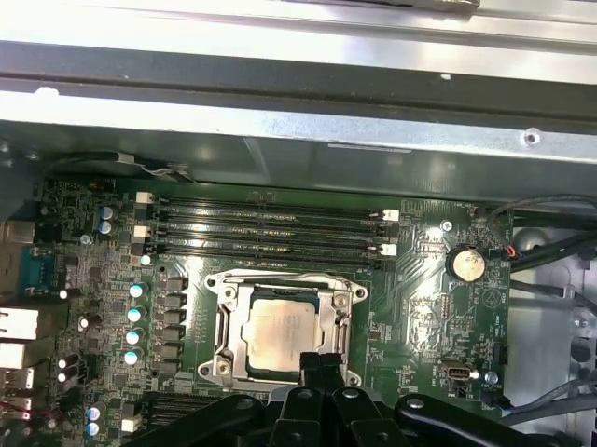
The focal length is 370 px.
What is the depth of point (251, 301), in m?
0.23
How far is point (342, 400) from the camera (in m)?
0.11
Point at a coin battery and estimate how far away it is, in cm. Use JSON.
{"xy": [465, 264], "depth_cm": 23.0}
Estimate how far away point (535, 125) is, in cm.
8.7
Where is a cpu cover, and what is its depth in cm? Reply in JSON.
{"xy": [224, 326], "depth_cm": 22.9}
